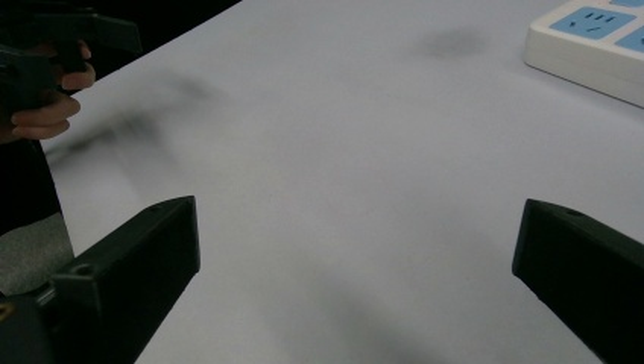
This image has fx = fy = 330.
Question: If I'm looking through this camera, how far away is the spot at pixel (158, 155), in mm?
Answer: That's 304 millimetres.

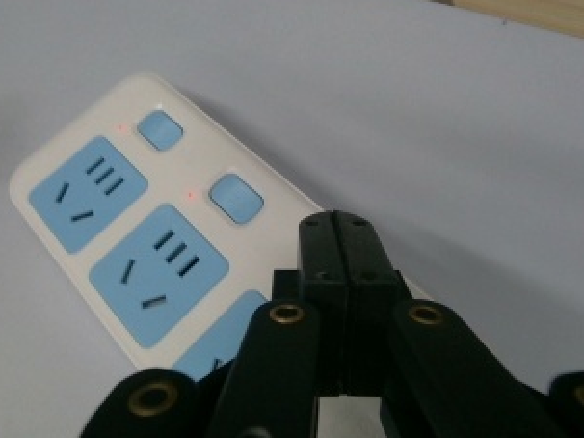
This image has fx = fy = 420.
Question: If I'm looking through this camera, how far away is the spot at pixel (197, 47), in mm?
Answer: That's 201 millimetres.

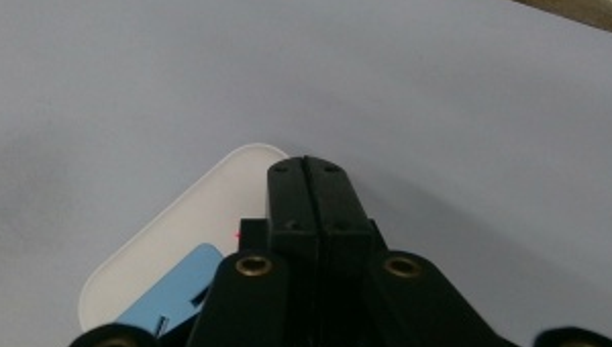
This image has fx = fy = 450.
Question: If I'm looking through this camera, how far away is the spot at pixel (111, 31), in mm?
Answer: That's 178 millimetres.

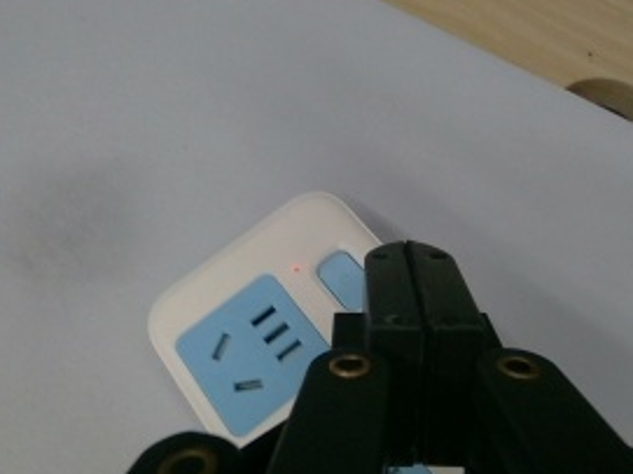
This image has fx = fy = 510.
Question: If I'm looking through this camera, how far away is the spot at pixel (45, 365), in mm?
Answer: That's 177 millimetres.

